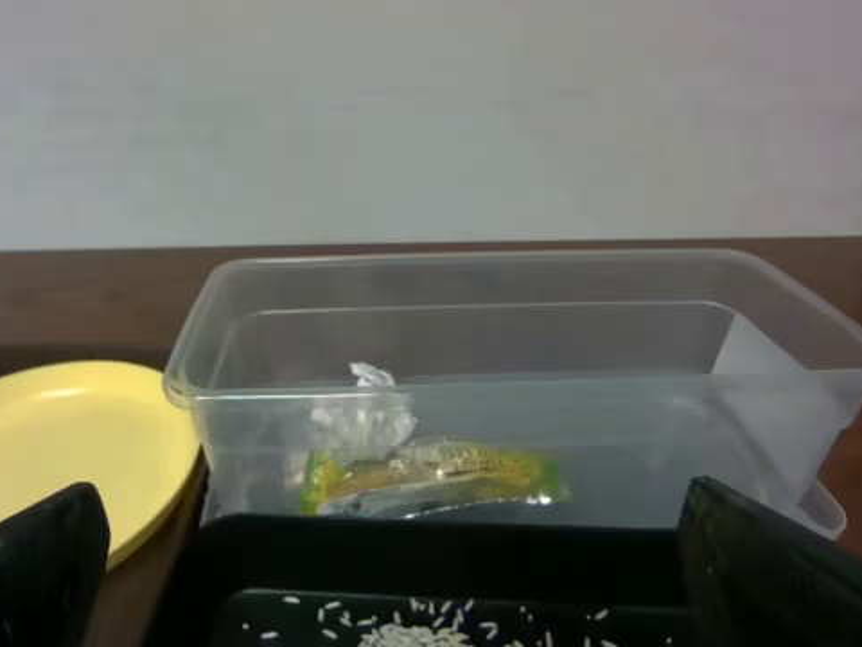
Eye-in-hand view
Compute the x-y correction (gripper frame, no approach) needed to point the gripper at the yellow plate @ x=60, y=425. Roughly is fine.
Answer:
20 cm left, 14 cm down.
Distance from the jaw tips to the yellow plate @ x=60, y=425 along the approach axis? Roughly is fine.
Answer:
23 cm.
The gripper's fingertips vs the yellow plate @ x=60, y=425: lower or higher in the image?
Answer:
Lower.
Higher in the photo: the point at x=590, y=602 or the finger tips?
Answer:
The finger tips.
